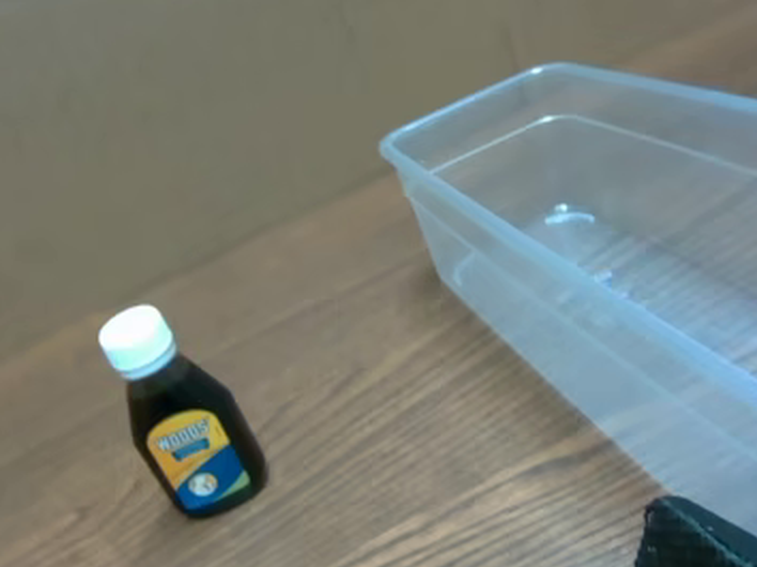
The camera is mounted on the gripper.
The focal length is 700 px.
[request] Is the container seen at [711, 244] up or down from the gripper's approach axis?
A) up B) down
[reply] B
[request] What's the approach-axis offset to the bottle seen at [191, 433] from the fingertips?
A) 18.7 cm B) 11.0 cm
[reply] A
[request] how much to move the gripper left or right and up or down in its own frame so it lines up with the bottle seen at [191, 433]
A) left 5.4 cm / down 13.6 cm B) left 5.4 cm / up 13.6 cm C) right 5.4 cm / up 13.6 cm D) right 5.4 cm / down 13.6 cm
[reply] A
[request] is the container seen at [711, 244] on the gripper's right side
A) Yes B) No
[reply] A
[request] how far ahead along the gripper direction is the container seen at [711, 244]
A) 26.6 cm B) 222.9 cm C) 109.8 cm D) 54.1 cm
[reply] A
